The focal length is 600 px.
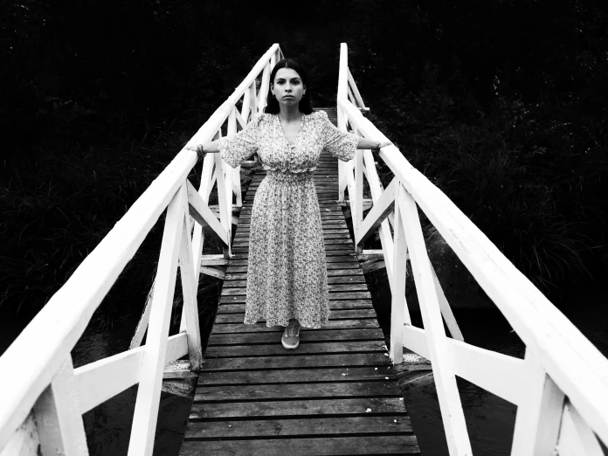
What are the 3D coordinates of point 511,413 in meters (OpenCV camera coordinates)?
(1.55, 1.39, 4.46)

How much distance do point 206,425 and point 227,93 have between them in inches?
290

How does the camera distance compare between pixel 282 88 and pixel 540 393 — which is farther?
pixel 282 88

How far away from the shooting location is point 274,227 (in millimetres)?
2766

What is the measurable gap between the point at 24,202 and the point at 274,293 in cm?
445

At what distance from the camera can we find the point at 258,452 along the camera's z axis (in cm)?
220

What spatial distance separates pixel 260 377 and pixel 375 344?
0.60m

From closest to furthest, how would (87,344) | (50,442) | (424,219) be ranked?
1. (50,442)
2. (87,344)
3. (424,219)

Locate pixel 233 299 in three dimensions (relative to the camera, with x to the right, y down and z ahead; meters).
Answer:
(-0.40, 0.41, 3.44)

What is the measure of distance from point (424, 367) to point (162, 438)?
8.21ft

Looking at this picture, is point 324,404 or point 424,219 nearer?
point 324,404

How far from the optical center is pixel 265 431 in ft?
7.53

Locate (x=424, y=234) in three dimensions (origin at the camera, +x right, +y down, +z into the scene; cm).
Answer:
(119, 6, 589)

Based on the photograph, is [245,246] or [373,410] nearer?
[373,410]

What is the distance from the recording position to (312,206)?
2791mm

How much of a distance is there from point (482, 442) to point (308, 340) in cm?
199

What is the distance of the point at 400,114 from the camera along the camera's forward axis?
840 cm

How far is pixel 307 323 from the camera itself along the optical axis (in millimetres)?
2850

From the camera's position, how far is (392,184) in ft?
8.96

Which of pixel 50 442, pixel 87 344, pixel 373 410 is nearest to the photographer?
pixel 50 442

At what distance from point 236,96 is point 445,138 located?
3.62 m

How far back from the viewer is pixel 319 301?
2866 millimetres

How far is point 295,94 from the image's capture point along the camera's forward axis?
8.67 feet
